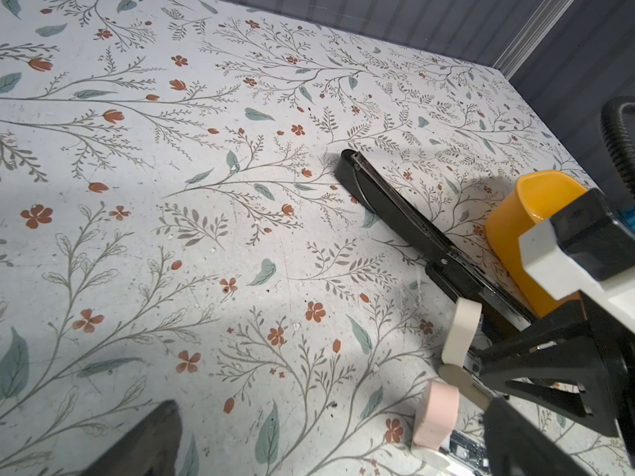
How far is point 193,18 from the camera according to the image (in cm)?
39.0

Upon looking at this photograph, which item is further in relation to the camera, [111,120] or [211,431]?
[111,120]

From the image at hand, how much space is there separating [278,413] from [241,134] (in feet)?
0.787

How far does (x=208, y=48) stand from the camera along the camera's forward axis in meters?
0.369

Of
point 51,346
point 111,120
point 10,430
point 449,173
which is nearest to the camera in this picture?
point 10,430

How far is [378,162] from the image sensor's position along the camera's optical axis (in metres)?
0.372

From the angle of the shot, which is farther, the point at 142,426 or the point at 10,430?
the point at 10,430

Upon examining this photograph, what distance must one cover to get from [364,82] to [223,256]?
1.145 feet

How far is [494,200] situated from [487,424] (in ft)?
1.290

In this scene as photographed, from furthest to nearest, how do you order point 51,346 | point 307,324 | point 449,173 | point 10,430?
point 449,173
point 307,324
point 51,346
point 10,430

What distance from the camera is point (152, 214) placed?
0.239 metres

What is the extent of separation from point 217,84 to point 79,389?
0.289m

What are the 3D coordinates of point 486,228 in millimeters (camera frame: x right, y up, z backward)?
(202, 10, -359)

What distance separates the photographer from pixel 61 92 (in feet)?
0.883

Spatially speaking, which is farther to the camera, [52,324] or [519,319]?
[519,319]

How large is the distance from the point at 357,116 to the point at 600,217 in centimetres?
31.4

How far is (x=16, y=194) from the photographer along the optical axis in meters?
0.215

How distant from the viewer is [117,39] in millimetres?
324

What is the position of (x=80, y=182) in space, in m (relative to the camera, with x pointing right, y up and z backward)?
(-0.173, 0.038, -0.234)

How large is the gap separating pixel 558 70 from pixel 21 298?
0.943 m

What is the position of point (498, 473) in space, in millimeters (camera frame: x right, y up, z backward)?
(51, -62, -84)

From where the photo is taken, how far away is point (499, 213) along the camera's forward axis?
33.6 centimetres

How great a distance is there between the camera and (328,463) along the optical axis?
19.2 centimetres
